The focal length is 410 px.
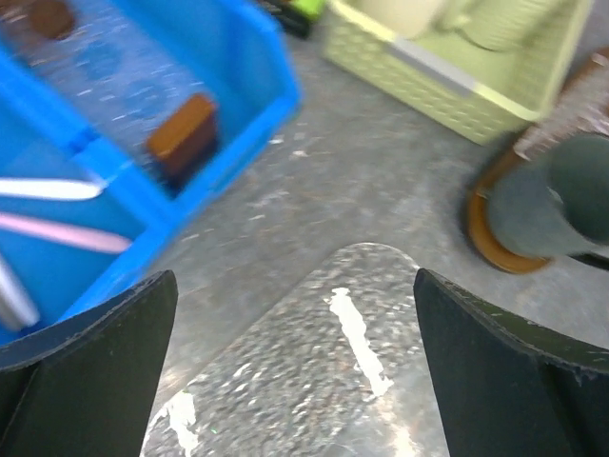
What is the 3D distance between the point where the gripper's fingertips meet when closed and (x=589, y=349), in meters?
0.091

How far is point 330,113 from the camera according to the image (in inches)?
15.95

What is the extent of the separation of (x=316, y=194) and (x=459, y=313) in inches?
11.22

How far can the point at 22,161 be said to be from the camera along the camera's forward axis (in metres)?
0.344

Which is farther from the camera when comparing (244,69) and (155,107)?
(244,69)

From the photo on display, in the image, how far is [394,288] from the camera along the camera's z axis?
379mm

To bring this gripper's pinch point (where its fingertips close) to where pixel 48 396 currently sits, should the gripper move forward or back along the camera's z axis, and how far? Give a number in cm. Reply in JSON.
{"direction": "back", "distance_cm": 7.8}

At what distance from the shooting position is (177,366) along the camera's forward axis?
0.336m

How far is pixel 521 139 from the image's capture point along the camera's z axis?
399 millimetres

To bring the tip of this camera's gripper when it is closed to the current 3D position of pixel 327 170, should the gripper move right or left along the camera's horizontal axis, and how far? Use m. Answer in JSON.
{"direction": "right", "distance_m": 0.025}

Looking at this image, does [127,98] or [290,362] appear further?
[290,362]

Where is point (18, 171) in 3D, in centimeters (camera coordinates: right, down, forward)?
(-24.2, -4.8, 34.2)

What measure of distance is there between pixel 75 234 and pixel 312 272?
199 mm

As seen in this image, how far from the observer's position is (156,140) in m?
0.288

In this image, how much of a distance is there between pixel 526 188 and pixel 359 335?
182 mm

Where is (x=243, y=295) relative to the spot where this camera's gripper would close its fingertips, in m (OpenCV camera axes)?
(-0.050, 0.039, 0.207)

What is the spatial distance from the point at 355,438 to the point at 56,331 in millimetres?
317

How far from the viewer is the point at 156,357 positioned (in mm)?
126

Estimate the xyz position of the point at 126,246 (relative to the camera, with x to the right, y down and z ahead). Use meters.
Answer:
(-0.148, 0.015, 0.338)

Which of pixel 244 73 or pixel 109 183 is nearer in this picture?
pixel 109 183

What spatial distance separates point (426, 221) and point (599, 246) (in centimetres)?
14.2

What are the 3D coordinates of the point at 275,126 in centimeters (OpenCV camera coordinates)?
(-2.4, -8.5, 34.3)

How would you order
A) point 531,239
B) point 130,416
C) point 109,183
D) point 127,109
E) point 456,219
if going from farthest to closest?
point 456,219
point 531,239
point 127,109
point 109,183
point 130,416

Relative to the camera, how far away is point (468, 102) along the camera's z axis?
14.45 inches

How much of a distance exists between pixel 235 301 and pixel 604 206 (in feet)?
1.047

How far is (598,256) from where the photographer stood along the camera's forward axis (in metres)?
0.352

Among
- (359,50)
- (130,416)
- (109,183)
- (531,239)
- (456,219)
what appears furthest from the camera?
(456,219)
